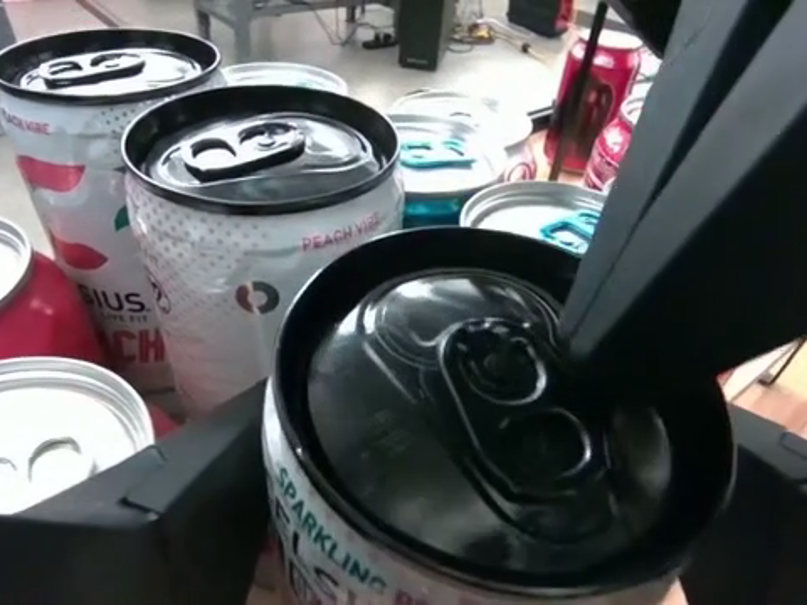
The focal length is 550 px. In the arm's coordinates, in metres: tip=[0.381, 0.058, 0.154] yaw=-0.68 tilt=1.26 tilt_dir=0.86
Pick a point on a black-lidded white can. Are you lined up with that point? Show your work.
Black-lidded white can: at (500, 441)
Where the gripper would land if lowered straight down: (443, 401)
Offset right in the image ≈ 0.001 m
Offset up in the image ≈ -0.030 m
Image right, in the arm's axes = (cos(yaw), sin(yaw)) = (cos(-0.68), sin(-0.68)) = (0.778, -0.629)
Image up, in the arm's axes = (-sin(yaw), cos(yaw)) = (0.629, 0.778)
Move = offset right · image right + offset up · image up = 0.001 · (0.778, -0.629) + (-0.030) · (0.629, 0.778) = (-0.018, -0.024) m
Target = tip + move = (0.381, 0.058) + (-0.018, -0.024) = (0.363, 0.034) m
Length of the move = √((-0.018)² + (-0.024)²) = 0.030 m
Lined up (within 0.02 m)? 0.030 ≥ 0.02, so no
